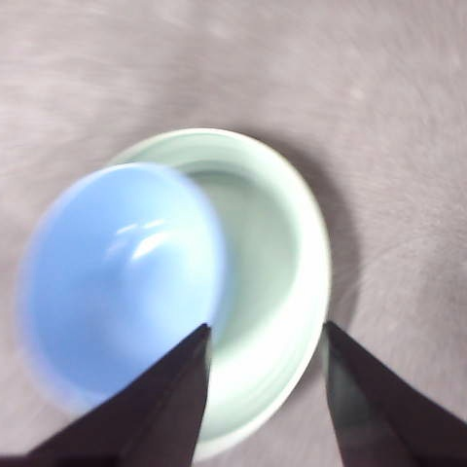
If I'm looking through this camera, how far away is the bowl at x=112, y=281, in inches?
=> 11.6
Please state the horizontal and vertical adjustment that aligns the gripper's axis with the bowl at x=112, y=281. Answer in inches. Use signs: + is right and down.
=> [-4.0, 2.6]
